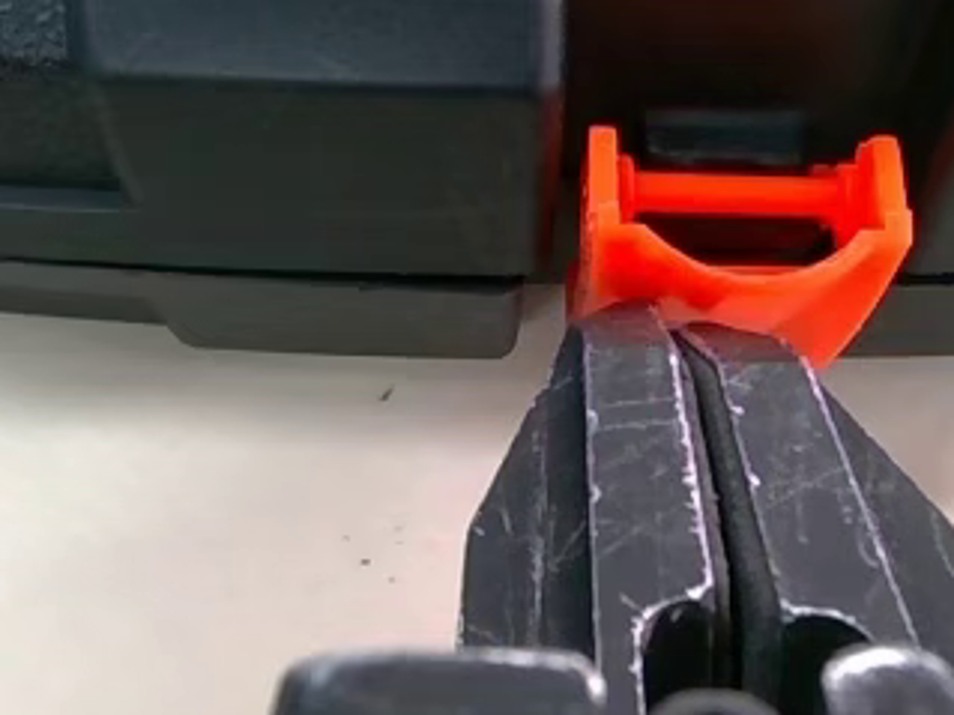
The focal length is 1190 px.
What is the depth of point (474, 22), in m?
0.090
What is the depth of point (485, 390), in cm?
14.4
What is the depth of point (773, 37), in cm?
9.8
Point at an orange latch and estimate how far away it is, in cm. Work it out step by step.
Location: (820, 303)
Endpoints: (583, 241), (908, 251)
Size in pixels = sqrt((908 - 583)^2 + (251 - 241)^2) = 325 px
True size ≈ 2.7 cm
Depth = focal length * true size / size in pixels = 1190 * 2.7 / 325 = 9.9 cm
